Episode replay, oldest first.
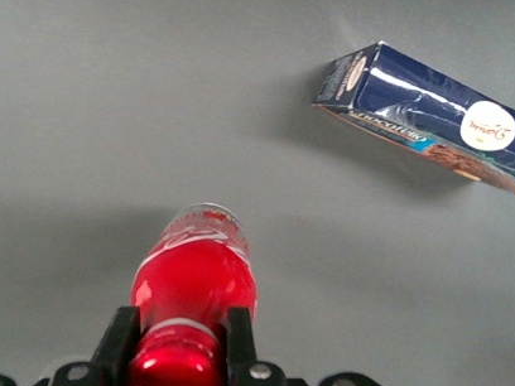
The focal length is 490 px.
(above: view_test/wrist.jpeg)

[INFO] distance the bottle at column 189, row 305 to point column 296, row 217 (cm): 28
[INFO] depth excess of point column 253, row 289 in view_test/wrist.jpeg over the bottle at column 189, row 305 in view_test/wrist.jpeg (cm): 3
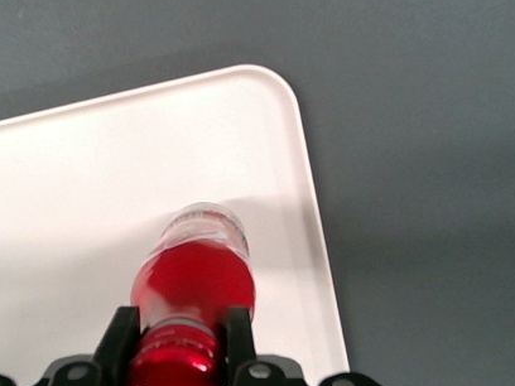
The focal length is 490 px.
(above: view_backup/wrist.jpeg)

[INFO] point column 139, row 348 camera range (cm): 13
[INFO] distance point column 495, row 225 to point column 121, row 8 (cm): 30
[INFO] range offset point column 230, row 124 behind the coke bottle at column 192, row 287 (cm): 16
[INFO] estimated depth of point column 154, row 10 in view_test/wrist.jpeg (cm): 39
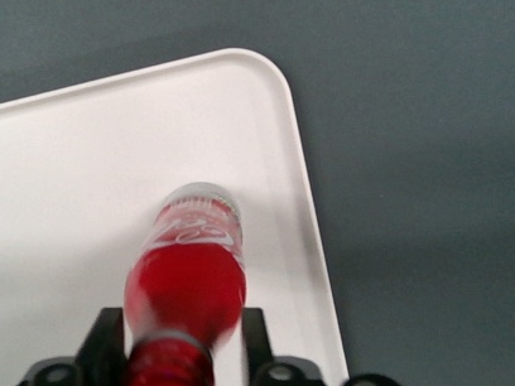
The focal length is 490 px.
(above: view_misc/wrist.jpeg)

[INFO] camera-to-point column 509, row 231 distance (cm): 33
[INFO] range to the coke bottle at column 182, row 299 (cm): 16
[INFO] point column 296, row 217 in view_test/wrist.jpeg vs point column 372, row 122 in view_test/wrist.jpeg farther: point column 296, row 217 in view_test/wrist.jpeg
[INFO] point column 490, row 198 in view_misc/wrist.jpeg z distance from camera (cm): 32
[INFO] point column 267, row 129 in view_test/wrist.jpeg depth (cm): 41
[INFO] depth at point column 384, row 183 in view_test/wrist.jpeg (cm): 43
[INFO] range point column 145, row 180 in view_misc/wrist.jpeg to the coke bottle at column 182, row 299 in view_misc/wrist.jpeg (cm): 16
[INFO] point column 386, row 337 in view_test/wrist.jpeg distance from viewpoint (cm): 45
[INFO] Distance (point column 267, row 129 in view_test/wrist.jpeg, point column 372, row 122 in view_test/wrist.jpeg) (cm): 9
